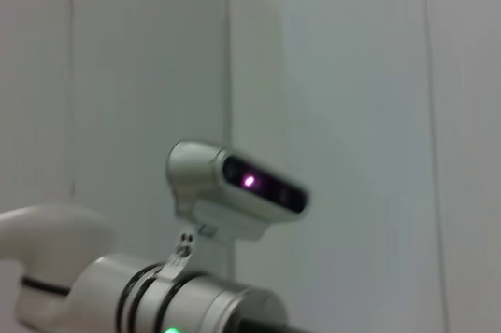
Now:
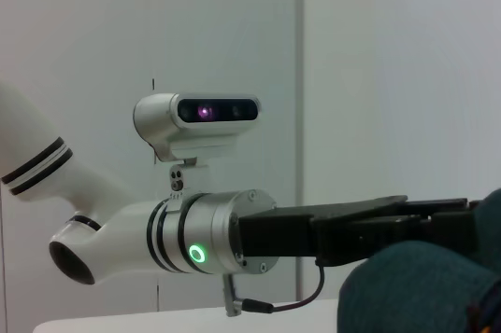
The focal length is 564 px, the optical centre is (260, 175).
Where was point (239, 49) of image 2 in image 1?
[164, 165]
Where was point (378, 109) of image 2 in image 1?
[298, 234]
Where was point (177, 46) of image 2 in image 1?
[96, 164]
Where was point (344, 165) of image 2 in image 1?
[272, 289]
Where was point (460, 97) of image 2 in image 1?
[371, 232]
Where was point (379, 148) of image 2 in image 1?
[303, 276]
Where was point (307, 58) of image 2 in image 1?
hidden
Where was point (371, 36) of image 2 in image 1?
[288, 158]
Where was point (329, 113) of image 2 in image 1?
hidden
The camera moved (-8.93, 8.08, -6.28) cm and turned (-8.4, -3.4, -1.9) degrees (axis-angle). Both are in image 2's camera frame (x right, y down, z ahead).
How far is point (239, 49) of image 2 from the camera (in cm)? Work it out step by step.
Same point in image 1: (164, 165)
Lens distortion: small
Without the rotation = (164, 165) rotated by (8.4, 3.4, 1.9) degrees = (199, 79)
Disparity in x = 199 - 239 = -40 px
Pixels from centre = 199 - 260 = -61 px
Depth = (focal length × move right - pixels from centre × move ahead) / disparity = (564 × (-8.93) - (-61) × (-6.28)) / (-40) = (-5036.52 - 383.08) / (-40) = -5419.6 / (-40) = 135.5 cm
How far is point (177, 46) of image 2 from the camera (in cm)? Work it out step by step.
Same point in image 1: (96, 164)
Lens distortion: small
Without the rotation = (96, 164) rotated by (8.4, 3.4, 1.9) degrees = (132, 76)
Disparity in x = 132 - 177 = -45 px
Pixels from centre = 132 - 260 = -128 px
Depth = (focal length × move right - pixels from centre × move ahead) / disparity = (564 × (-8.93) - (-128) × (-6.28)) / (-45) = (-5036.52 - 803.84) / (-45) = -5840.36 / (-45) = 129.8 cm
